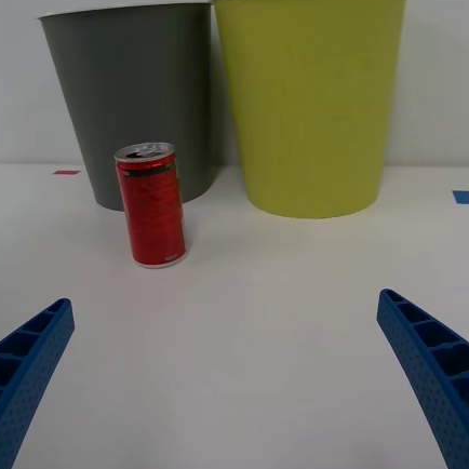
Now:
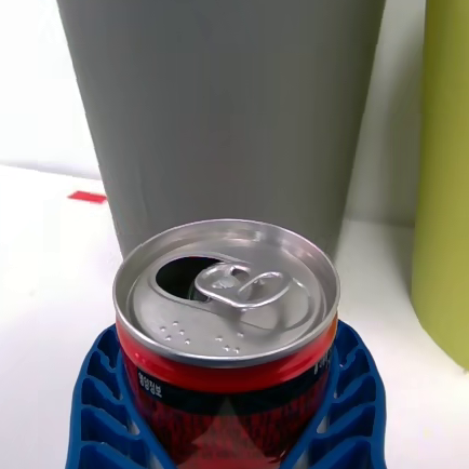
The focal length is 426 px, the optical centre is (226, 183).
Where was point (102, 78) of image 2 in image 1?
[75, 85]
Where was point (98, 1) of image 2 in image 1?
[72, 52]
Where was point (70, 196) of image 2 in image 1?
[54, 172]
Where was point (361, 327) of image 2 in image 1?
[218, 203]
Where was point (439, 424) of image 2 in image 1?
[241, 225]
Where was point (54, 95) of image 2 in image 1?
[36, 109]
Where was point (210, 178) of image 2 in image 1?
[129, 127]
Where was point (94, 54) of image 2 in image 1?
[71, 75]
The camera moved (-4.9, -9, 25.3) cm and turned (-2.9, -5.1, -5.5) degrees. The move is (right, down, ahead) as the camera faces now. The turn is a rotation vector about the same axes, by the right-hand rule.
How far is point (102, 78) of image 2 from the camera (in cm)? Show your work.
In image 1: (75, 85)
Lens distortion: small
Without the rotation = (75, 85) rotated by (2.9, 5.1, 5.5) degrees = (126, 53)
Parallax in y = 53 - 78 = -25 px
Pixels from centre = 53 - 183 = -130 px
Depth = (focal length × move down - pixels from centre × move ahead) / parallax = (426 × (-9) - (-130) × 25.3) / (-25) = (-3834 - (-3289)) / (-25) = -545 / (-25) = 21.8 cm
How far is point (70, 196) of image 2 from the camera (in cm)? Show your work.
In image 1: (54, 172)
Lens distortion: small
Without the rotation = (54, 172) rotated by (2.9, 5.1, 5.5) degrees = (99, 137)
Parallax in y = 137 - 196 = -59 px
Pixels from centre = 137 - 183 = -46 px
Depth = (focal length × move down - pixels from centre × move ahead) / parallax = (426 × (-9) - (-46) × 25.3) / (-59) = (-3834 - (-1163.8)) / (-59) = -2670.2 / (-59) = 45.3 cm
